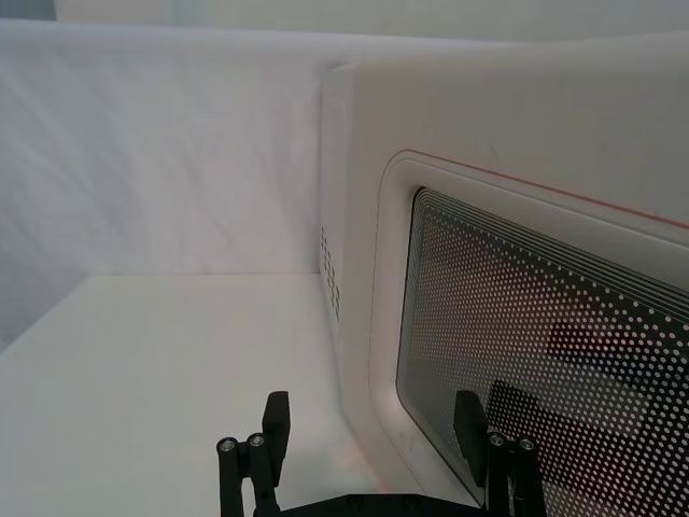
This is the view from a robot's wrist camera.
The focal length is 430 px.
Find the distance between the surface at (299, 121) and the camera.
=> The surface at (299, 121) has a depth from the camera of 0.487 m.
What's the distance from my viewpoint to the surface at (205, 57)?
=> The surface at (205, 57) lies at roughly 0.451 m from the camera.
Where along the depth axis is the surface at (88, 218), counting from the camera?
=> Looking through the camera, the surface at (88, 218) is about 0.506 m away.
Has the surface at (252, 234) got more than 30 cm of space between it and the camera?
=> Yes
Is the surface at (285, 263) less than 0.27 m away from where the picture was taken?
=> No
